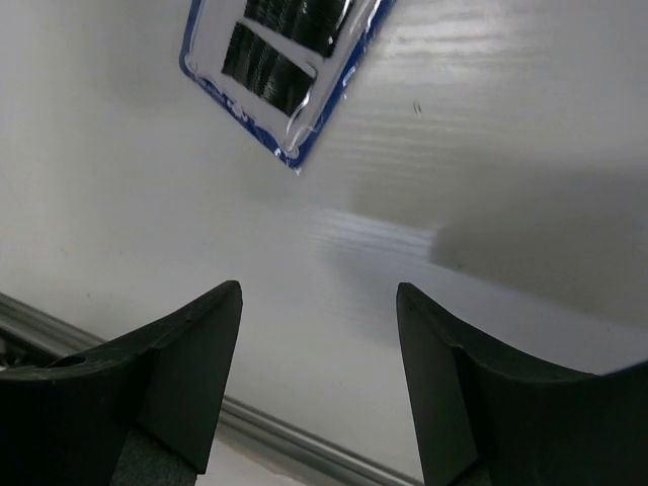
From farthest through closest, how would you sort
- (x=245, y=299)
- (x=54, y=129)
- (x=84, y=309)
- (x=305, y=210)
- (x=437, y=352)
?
1. (x=84, y=309)
2. (x=54, y=129)
3. (x=245, y=299)
4. (x=305, y=210)
5. (x=437, y=352)

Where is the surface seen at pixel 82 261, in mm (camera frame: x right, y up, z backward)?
(-194, -17, -305)

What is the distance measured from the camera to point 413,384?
0.118 meters

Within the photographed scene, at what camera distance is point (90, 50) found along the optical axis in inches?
8.25

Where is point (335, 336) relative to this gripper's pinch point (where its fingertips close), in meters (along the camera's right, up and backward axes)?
(0.007, -0.030, -0.052)

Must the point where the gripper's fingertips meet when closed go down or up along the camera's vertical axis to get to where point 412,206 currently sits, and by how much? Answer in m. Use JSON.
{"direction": "up", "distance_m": 0.032}

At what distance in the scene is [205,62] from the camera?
0.176 metres

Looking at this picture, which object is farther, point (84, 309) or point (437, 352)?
point (84, 309)

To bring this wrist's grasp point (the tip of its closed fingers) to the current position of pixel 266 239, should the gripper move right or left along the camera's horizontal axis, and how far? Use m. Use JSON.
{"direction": "left", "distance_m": 0.027}

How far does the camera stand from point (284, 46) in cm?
15.4

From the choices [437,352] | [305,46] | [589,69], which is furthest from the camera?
[305,46]

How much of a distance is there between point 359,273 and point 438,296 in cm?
3.6

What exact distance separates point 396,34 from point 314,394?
18.7 cm

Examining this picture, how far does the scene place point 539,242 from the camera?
136mm

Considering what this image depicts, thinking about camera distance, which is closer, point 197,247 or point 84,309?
point 197,247

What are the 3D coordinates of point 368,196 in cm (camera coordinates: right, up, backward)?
(1.4, 1.8, -16.2)

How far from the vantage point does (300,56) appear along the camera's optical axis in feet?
0.501

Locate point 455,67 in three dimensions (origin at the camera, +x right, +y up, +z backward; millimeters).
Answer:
(40, 56, -128)

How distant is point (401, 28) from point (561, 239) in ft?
0.290

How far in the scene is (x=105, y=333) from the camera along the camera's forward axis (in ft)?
1.095

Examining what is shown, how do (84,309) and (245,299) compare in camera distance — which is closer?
(245,299)

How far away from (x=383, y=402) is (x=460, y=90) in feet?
0.500

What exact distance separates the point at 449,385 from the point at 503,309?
8.0 centimetres

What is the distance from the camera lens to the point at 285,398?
0.801ft

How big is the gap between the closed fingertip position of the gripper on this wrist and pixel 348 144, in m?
0.059

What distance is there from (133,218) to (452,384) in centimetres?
23.0

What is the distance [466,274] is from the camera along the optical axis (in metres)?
0.154
